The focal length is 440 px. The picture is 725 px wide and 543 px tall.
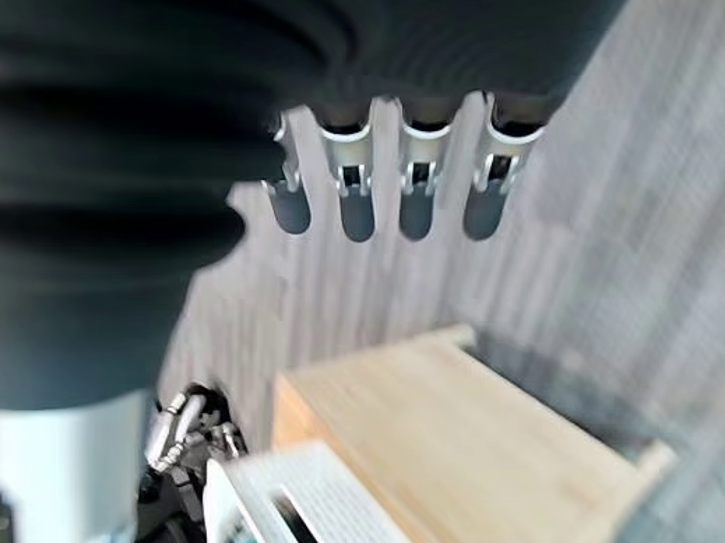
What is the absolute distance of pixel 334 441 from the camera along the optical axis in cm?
50.0

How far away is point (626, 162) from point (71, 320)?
26.26 inches

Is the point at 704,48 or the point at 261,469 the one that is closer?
the point at 261,469

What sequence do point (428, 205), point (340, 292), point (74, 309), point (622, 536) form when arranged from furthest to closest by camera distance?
point (340, 292)
point (622, 536)
point (428, 205)
point (74, 309)

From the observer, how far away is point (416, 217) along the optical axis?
17.4cm

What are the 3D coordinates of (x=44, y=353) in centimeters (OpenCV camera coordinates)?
(-4.5, 1.2, 6.3)

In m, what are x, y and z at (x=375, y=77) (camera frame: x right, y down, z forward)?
(0.002, -0.034, 0.079)

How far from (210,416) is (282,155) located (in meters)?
1.794

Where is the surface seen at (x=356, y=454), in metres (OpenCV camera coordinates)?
(-0.006, 0.204, 0.480)

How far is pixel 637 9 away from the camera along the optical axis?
1.816ft

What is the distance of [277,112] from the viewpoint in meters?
0.070

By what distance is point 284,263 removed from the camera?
1.223 meters

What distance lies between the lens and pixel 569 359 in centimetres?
66.8

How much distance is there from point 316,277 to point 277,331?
0.282 metres

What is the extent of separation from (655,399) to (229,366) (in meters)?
1.353

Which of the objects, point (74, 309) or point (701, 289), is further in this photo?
point (701, 289)

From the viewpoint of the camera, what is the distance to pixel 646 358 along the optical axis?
591mm

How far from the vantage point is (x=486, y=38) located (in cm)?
7.3

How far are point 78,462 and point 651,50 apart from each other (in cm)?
69.1

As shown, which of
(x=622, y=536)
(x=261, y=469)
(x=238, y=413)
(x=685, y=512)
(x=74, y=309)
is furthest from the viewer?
(x=238, y=413)

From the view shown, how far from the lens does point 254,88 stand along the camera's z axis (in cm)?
6.3

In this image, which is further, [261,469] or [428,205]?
[261,469]

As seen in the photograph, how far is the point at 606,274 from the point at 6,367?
680mm
